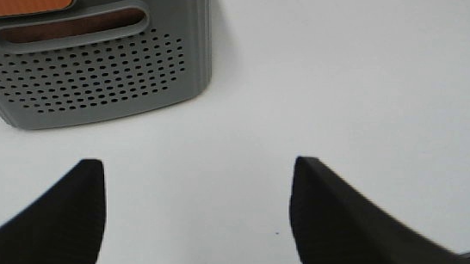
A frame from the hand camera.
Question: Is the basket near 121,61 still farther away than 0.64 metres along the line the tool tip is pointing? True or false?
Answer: false

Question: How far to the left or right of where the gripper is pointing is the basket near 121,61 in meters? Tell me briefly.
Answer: Just about 0.064 metres left.

